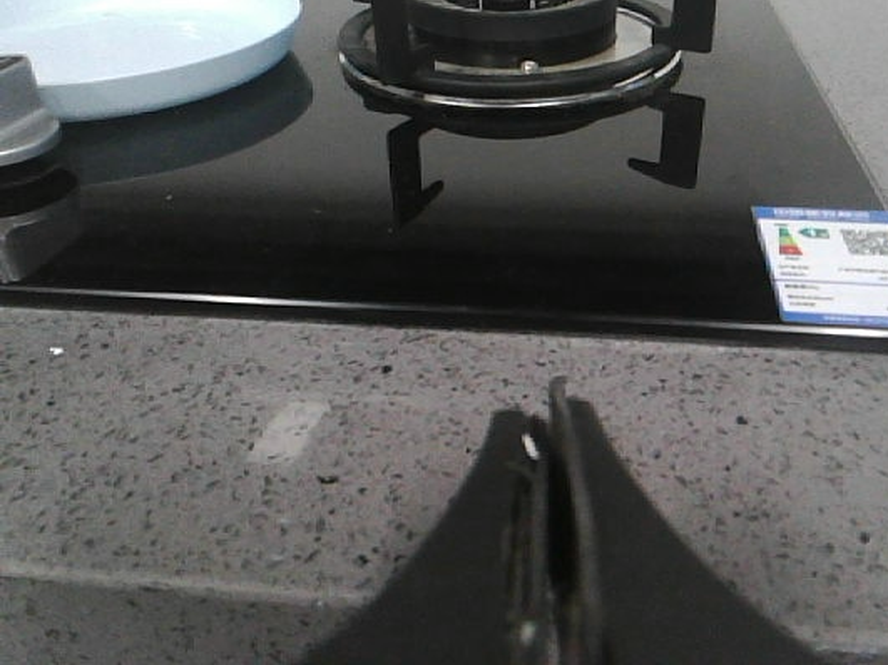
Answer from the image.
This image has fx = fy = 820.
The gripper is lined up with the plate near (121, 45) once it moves 21.5 centimetres to the left and 1.7 centimetres up.
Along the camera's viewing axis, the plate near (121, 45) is 42.6 centimetres out.
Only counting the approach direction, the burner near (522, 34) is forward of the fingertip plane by 28.8 centimetres.
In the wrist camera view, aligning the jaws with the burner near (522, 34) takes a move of 0.9 centimetres to the left and 2.9 centimetres up.
